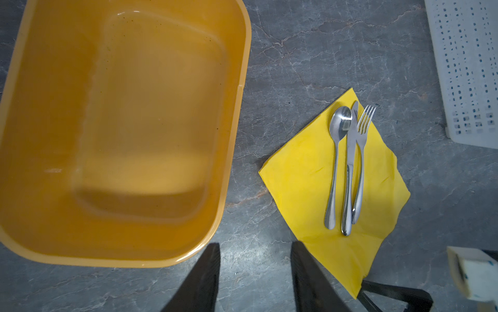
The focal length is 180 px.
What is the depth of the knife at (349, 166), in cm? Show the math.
Actual span ≈ 18.6 cm
Edge pixels: (345, 235), (354, 103)
Span in pixels = √((354 − 345)² + (235 − 103)²) = 132 px
Distance from the camera = focal length × actual span / span in pixels = 180 × 18.6 / 132 = 25.4 cm
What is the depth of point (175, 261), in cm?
14.5
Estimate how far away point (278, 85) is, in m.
0.243
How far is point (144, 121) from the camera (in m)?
0.198
